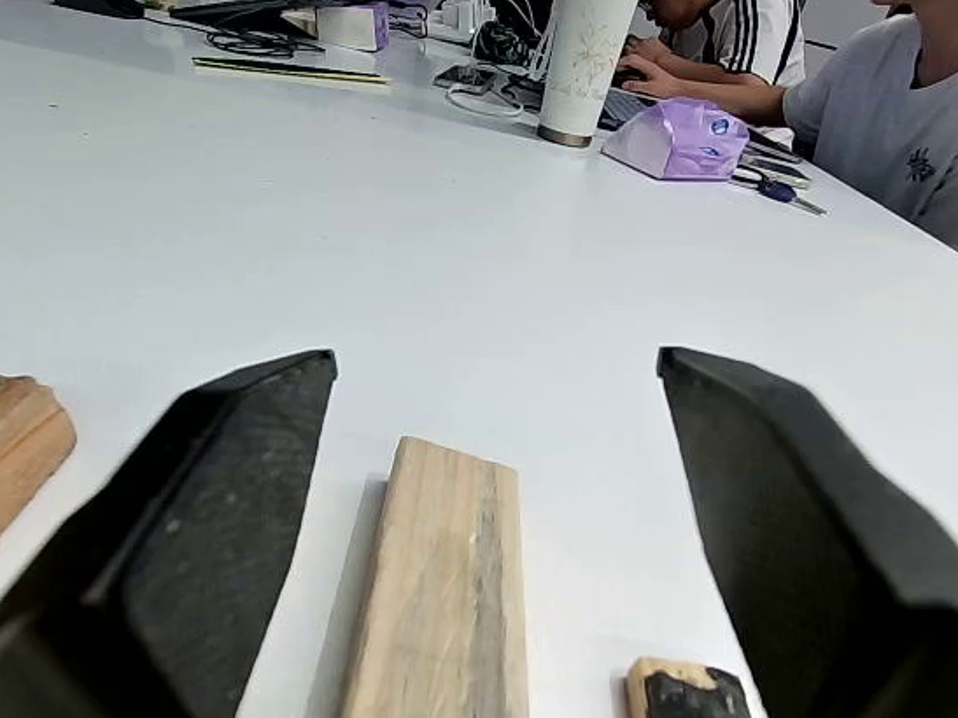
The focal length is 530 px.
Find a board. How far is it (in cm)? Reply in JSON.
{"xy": [438, 655], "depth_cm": 11.1}
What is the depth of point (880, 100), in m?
0.794
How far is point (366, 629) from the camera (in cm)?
11.1
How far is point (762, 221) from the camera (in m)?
0.489
